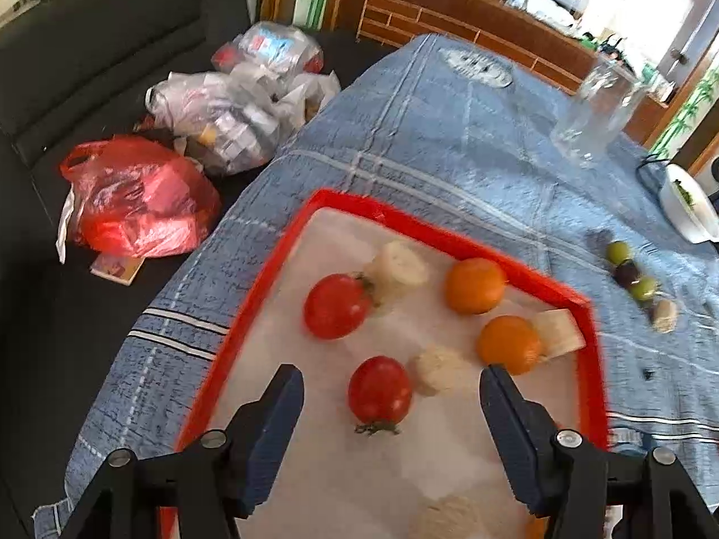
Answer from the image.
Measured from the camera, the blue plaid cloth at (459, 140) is 32.6 centimetres away.
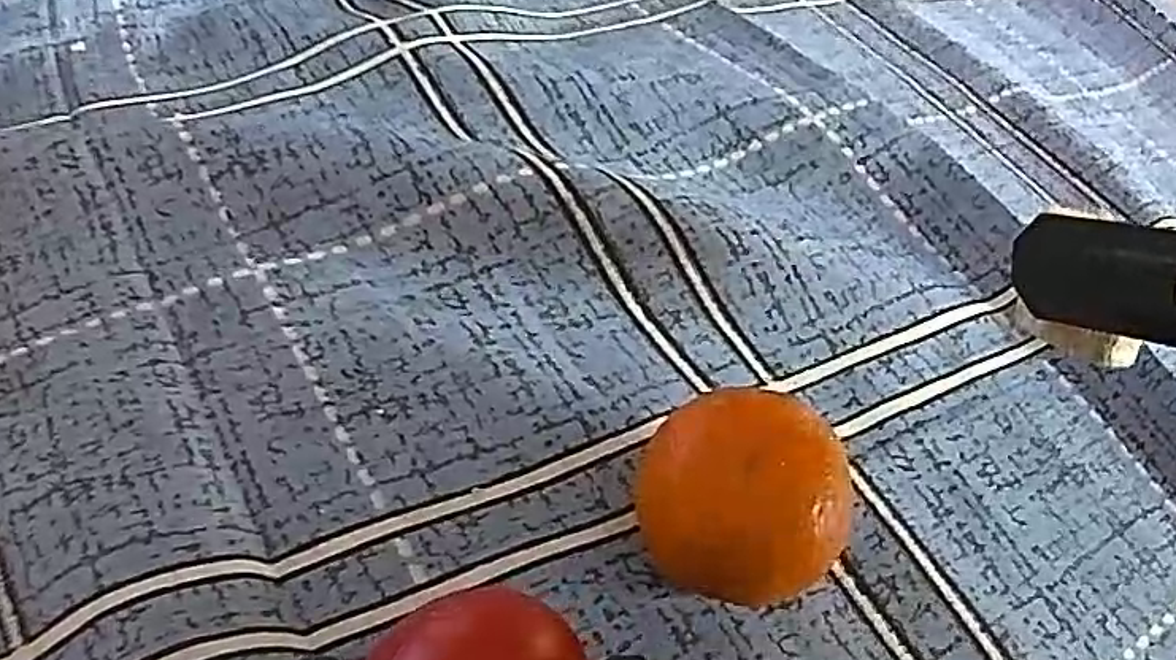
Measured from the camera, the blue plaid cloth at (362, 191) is 21.6 centimetres away.
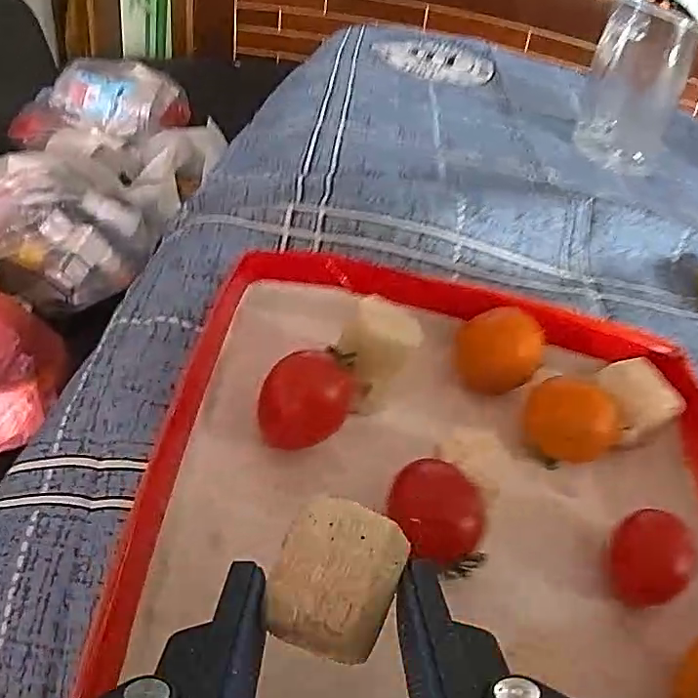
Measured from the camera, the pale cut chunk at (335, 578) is 11.0 centimetres away.
